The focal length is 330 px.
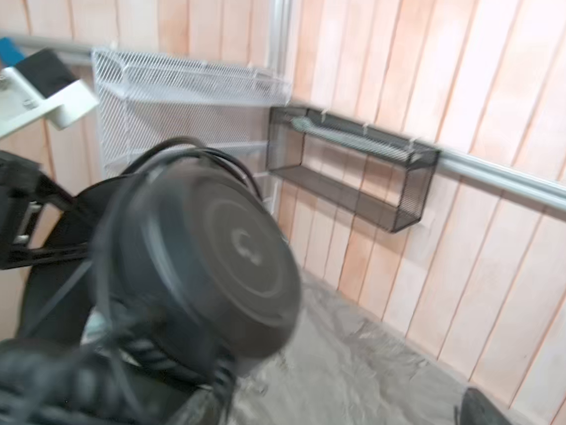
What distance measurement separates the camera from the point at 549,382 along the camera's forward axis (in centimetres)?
51.4

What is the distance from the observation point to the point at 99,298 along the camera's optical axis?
13.4cm

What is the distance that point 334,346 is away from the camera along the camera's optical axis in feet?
2.13

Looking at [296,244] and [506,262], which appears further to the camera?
[296,244]

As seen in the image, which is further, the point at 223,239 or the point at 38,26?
the point at 38,26

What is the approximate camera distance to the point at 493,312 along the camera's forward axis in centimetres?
56.9

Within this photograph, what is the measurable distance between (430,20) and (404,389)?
62.9cm

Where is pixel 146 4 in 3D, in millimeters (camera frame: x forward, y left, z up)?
(638, 234, 344)

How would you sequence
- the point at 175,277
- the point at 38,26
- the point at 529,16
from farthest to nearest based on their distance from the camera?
the point at 38,26
the point at 529,16
the point at 175,277

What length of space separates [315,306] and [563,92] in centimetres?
59.5

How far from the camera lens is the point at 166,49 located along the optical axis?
2.247 feet

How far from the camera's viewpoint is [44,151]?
62.7cm

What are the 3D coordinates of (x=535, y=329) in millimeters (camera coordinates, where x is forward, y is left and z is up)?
(520, -442, -192)

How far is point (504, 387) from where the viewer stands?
1.873ft

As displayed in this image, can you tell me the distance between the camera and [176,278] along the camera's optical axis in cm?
12.8

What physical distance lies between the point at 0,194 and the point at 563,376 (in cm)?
74.7

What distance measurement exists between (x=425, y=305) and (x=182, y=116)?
63.0cm

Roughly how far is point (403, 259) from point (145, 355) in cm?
64.5

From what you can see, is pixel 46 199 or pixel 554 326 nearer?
pixel 46 199

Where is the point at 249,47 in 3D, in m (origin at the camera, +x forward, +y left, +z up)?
(0.791, 0.070, 0.353)

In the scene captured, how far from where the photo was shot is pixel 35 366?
0.12 meters

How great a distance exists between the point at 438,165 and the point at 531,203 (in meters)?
0.17

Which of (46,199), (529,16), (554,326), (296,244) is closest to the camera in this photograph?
(46,199)
